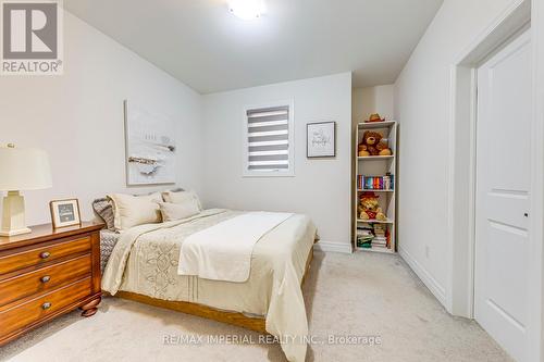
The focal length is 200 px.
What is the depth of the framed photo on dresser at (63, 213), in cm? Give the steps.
Endpoints: (50, 215), (79, 211)
Physical size: about 24.0 cm
Size in pixels = sqrt((79 - 50)^2 + (215 - 211)^2) = 29 px
Depth = focal length * physical size / size in pixels = 200 * 24.0 / 29 = 165.5 cm
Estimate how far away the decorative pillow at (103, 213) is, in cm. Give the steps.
Endpoints: (104, 196), (110, 230)
Physical size: about 34.5 cm
Size in pixels = sqrt((110 - 104)^2 + (230 - 196)^2) = 35 px
Depth = focal length * physical size / size in pixels = 200 * 34.5 / 35 = 197.1 cm
